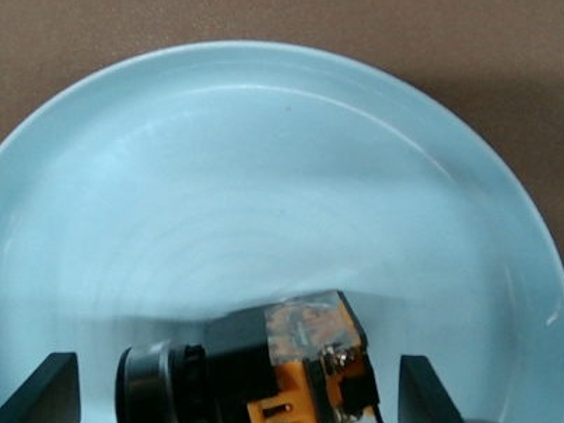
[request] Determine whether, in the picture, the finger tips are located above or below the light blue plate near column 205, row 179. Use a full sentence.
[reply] In the picture, the finger tips are below the light blue plate near column 205, row 179.
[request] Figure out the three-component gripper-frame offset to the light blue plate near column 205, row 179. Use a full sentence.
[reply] In gripper coordinates, the offset from the fingertips to the light blue plate is 1.0 centimeters to the left, 6.2 centimeters up and 0.1 centimeters forward.
